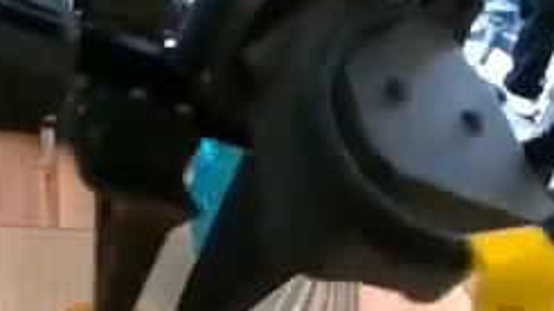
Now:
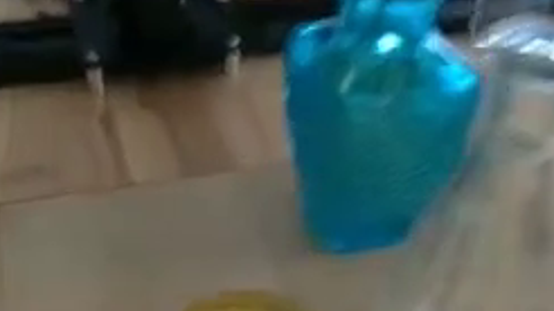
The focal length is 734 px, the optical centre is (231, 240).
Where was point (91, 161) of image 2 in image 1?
[29, 204]
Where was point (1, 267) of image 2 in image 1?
out of view
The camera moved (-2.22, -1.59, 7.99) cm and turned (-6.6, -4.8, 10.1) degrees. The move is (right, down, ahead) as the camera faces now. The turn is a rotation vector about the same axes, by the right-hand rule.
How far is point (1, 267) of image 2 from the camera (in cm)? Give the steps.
Match in image 1: out of view, so can't triangulate
Depth by eye ≈ 34.6 cm
